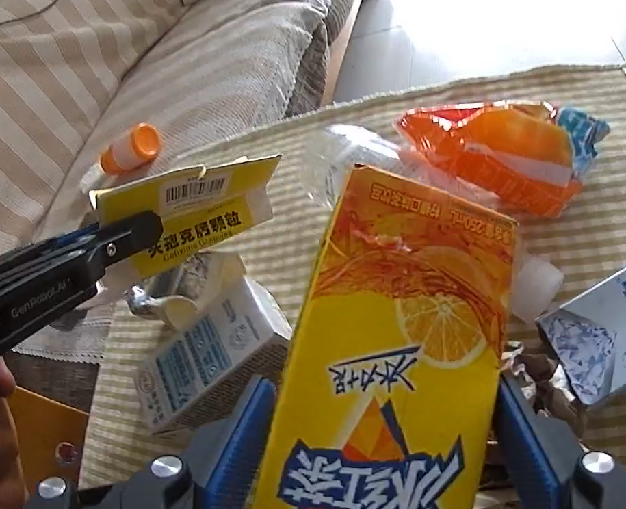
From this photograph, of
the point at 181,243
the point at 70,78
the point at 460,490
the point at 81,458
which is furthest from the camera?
the point at 70,78

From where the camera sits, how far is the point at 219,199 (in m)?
0.244

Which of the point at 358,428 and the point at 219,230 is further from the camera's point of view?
the point at 219,230

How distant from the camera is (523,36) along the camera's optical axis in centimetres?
97.9

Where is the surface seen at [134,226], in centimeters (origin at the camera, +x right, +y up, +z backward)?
(-9.1, 1.5, -19.9)

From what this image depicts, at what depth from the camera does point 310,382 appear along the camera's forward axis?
96mm

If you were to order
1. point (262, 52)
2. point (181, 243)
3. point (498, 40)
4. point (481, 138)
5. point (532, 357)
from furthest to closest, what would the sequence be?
point (498, 40), point (262, 52), point (181, 243), point (481, 138), point (532, 357)

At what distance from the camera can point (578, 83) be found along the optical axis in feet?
0.856

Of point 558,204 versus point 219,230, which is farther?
point 219,230

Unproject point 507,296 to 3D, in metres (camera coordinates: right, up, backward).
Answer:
(0.055, -0.012, -0.110)

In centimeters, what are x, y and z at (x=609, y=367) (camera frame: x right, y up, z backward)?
(12.1, -4.7, -13.8)

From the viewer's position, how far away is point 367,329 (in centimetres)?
10.2

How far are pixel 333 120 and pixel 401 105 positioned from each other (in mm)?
63

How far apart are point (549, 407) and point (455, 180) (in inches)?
4.92

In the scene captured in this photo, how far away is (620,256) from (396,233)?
0.165 metres

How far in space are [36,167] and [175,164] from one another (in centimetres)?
60.7

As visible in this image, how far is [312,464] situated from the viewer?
88mm

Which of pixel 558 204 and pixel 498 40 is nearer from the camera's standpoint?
pixel 558 204

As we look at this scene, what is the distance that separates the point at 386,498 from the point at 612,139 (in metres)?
0.267

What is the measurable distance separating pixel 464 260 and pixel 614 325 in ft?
0.318

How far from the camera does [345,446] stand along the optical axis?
0.297ft

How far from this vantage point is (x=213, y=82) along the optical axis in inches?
27.14

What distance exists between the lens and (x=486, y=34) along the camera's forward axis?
1053mm
